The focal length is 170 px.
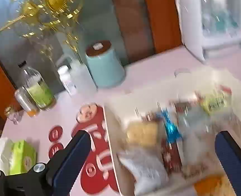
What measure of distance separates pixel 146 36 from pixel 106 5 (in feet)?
0.658

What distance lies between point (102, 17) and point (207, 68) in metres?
0.393

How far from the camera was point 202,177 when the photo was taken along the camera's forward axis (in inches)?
8.77

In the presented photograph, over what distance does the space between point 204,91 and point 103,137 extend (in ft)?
0.985

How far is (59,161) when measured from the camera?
0.282 ft

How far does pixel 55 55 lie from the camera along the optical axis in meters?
0.608

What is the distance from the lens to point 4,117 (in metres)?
0.669

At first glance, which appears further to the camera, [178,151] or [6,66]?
[6,66]

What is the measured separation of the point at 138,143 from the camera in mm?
354

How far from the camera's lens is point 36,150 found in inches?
18.65

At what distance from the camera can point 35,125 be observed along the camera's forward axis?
1.827 ft

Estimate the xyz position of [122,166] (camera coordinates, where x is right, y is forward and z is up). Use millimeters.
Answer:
(1, 304, -128)

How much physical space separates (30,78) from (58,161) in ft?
1.727

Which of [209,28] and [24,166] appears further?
[209,28]

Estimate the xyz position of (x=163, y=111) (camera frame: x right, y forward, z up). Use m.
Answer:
(0.098, 0.390, -0.032)

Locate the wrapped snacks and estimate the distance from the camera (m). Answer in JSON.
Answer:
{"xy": [174, 143], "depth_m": 0.345}

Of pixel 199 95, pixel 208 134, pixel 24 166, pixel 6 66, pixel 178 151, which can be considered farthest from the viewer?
pixel 6 66

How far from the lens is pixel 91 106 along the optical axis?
21.44 inches
